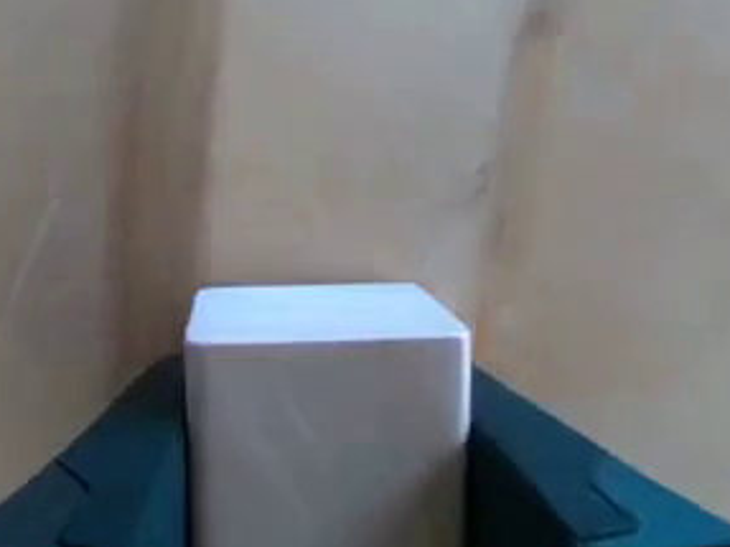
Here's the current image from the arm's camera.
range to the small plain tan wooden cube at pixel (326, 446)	84 mm
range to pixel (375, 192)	110 mm
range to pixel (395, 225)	111 mm
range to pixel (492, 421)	88 mm
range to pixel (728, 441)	118 mm
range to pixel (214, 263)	110 mm
